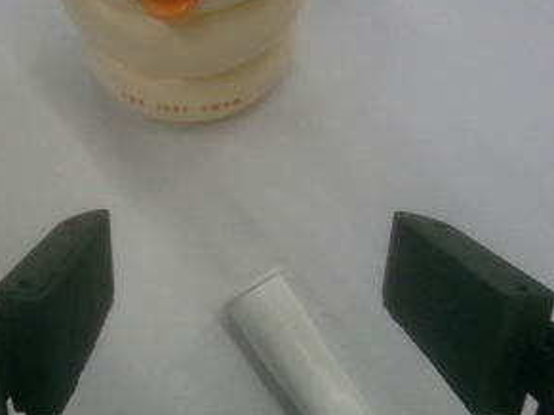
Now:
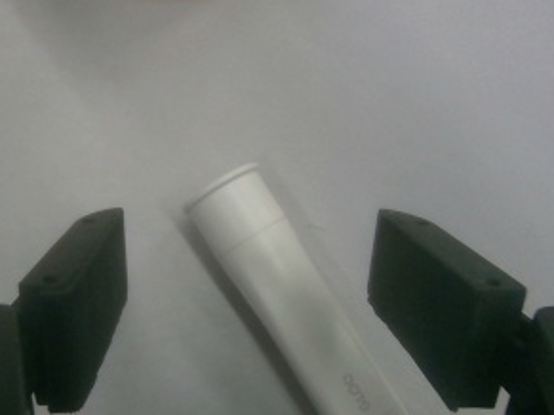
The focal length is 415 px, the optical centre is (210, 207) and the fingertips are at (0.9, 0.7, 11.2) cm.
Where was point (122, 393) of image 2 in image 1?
out of view
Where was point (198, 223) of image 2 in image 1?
[236, 317]
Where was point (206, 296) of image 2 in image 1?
[243, 375]
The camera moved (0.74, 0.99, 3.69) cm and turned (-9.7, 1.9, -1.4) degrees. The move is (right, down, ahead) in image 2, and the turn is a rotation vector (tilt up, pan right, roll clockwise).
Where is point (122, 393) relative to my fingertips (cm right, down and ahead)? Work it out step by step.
Match in image 1: out of view, so can't triangulate
Depth by eye ~ 13.0 cm
Right of the camera = (x - centre x) * depth / focal length = (122 - 210) * 13.0 / 415 = -2.8 cm
Down from the camera = (y - centre y) * depth / focal length = (393 - 207) * 13.0 / 415 = 5.8 cm
From the fingertips = (right, down, depth) - fingertips = (-2.8, 5.8, 13.0) - (0.9, 0.7, 11.2) = (-3.7, 5.1, 1.8) cm
Between the fingers? no
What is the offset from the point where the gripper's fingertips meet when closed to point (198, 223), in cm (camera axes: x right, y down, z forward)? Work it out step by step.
Match in image 1: (236, 317)
Lens distortion: small
With the camera's turn undone = (236, 317) rotated by (9.7, -1.9, 1.4) degrees = (220, 245)
Shift in x = 220 - 198 = 22 px
Pixels from centre = 220 - 210 = 10 px
Depth = (focal length * move right - pixels from centre * move ahead) / shift = (415 * 0.74 - 10 * 3.69) / 22 = (307.1 - 36.9) / 22 = 270.2 / 22 = 12.3 cm
Right of the camera = (x - centre x) * depth / focal length = (198 - 210) * 12.3 / 415 = -0.4 cm
Down from the camera = (y - centre y) * depth / focal length = (223 - 207) * 12.3 / 415 = 0.5 cm
From the fingertips = (right, down, depth) - fingertips = (-0.4, 0.5, 12.3) - (0.9, 0.7, 11.2) = (-1.3, -0.2, 1.1) cm
Between the fingers? maybe
